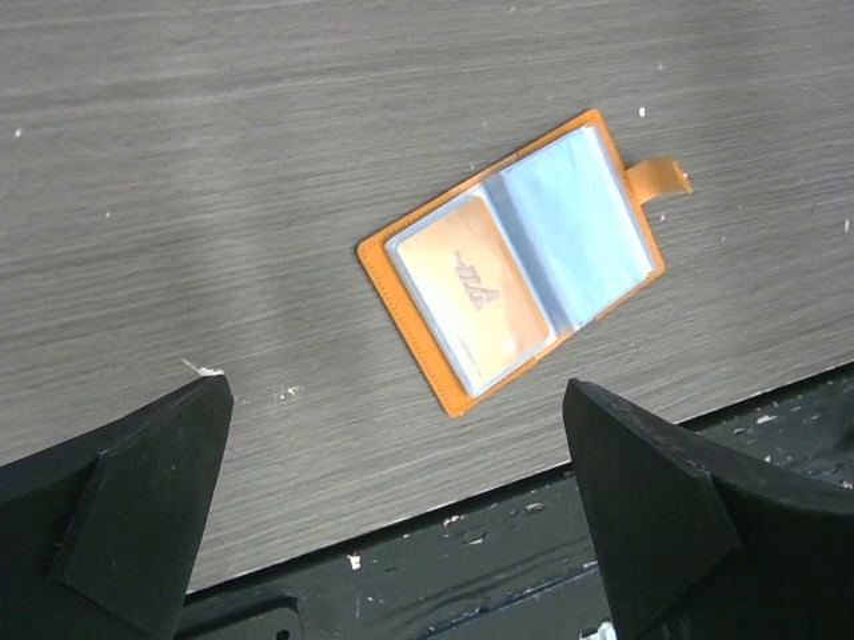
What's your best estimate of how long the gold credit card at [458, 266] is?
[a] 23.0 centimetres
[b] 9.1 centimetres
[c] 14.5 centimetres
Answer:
[b]
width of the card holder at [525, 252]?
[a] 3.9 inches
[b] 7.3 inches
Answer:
[a]
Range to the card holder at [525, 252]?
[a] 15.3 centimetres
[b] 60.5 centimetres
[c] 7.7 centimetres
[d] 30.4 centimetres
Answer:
[d]
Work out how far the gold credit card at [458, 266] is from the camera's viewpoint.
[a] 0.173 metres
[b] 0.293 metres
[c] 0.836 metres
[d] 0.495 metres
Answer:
[b]
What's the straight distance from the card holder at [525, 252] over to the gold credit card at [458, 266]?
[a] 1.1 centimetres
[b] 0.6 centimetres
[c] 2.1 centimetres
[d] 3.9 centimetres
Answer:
[d]
